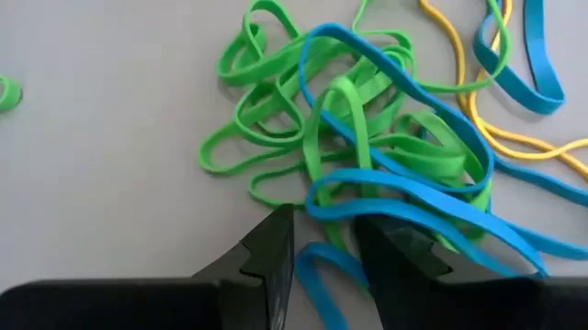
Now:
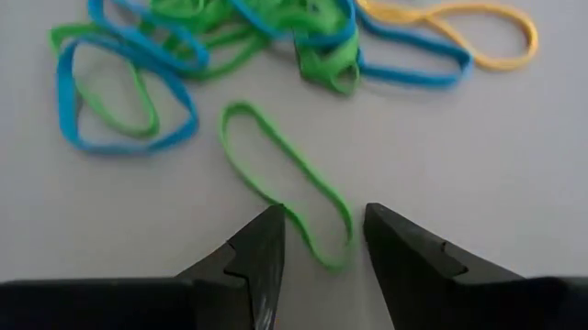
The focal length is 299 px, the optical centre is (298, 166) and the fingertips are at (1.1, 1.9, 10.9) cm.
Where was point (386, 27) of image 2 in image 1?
[513, 161]
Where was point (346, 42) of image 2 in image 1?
[480, 193]
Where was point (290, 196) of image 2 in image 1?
out of view
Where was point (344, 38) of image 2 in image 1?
[480, 189]
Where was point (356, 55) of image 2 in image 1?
[487, 205]
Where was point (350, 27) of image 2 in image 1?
[487, 176]
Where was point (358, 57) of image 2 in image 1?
[488, 207]
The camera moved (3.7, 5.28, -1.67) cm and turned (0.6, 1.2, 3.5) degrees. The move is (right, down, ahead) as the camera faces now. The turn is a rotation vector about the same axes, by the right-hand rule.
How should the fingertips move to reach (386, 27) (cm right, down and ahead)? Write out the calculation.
Match in image 1: (513, 161)
Lens distortion: small
Corrected for the turn = (513, 161) rotated by (-0.6, -1.2, -3.5) degrees = (503, 151)
Shift in y = 151 - 27 = 124 px
Pixels from centre = 151 - 166 = -15 px
Depth = (focal length × move down - pixels from centre × move ahead) / shift = (299 × 5.28 - (-15) × (-1.67)) / 124 = (1578.72 - 25.05) / 124 = 1553.67 / 124 = 12.5 cm
Right of the camera = (x - centre x) × depth / focal length = (386 - 298) × 12.5 / 299 = 3.7 cm
Down from the camera = (y - centre y) × depth / focal length = (27 - 166) × 12.5 / 299 = -5.8 cm
From the fingertips = (right, down, depth) - fingertips = (3.7, -5.8, 12.5) - (1.1, 1.9, 10.9) = (2.6, -7.7, 1.6) cm
Between the fingers? no
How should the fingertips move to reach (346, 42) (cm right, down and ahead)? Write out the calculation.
Match in image 1: (480, 193)
Lens distortion: small
Corrected for the turn = (480, 193) rotated by (-0.6, -1.2, -3.5) degrees = (473, 185)
Shift in y = 185 - 42 = 143 px
Pixels from centre = 185 - 166 = 19 px
Depth = (focal length × move down - pixels from centre × move ahead) / shift = (299 × 5.28 - 19 × (-1.67)) / 143 = (1578.72 - (-31.73)) / 143 = 1610.45 / 143 = 11.3 cm
Right of the camera = (x - centre x) × depth / focal length = (346 - 298) × 11.3 / 299 = 1.8 cm
Down from the camera = (y - centre y) × depth / focal length = (42 - 166) × 11.3 / 299 = -4.7 cm
From the fingertips = (right, down, depth) - fingertips = (1.8, -4.7, 11.3) - (1.1, 1.9, 10.9) = (0.7, -6.6, 0.4) cm
Between the fingers? no
